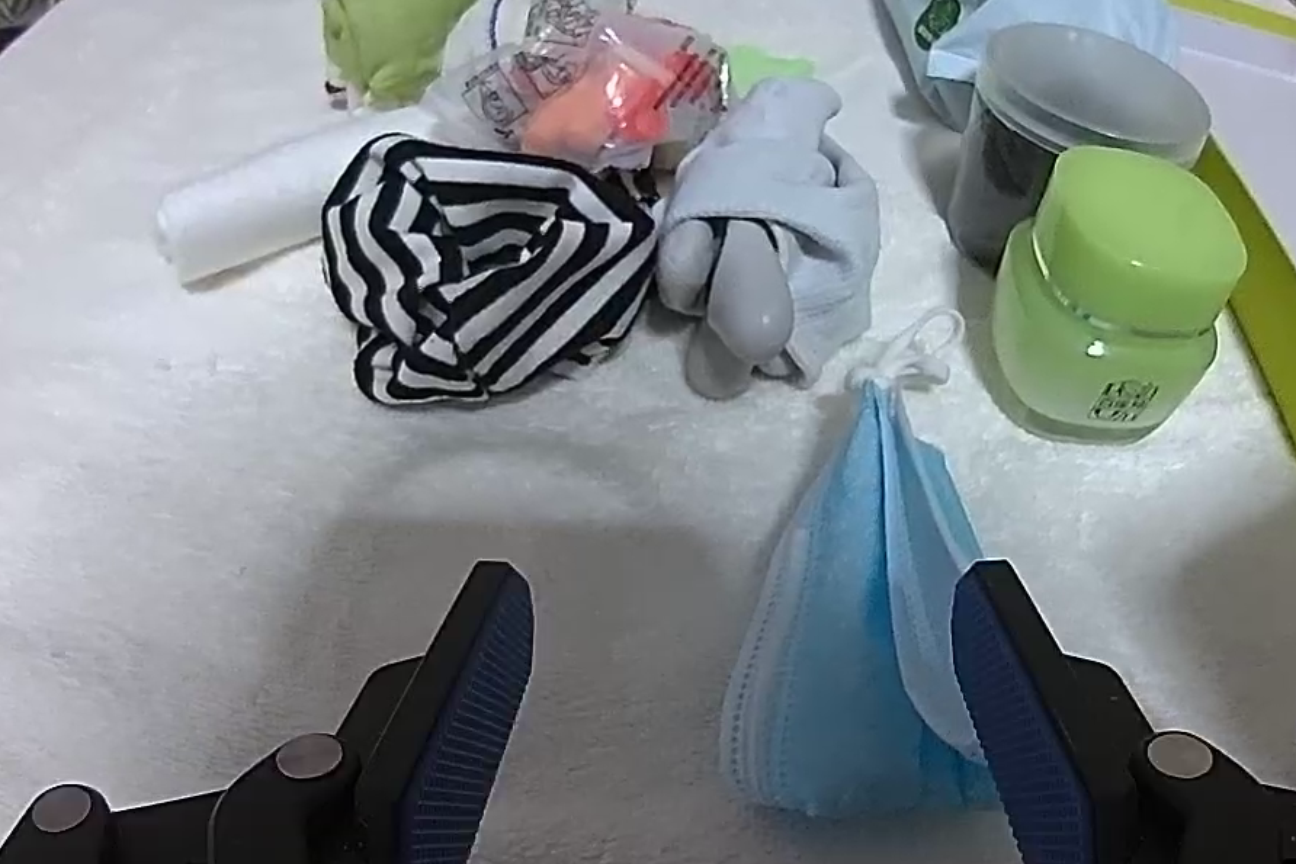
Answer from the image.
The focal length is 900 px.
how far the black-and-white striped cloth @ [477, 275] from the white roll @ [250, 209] 8.4 cm.
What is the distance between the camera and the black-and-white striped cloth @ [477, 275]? 17.8 cm.
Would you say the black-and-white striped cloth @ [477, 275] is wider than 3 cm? Yes.
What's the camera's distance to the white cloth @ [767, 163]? 20.3 cm.
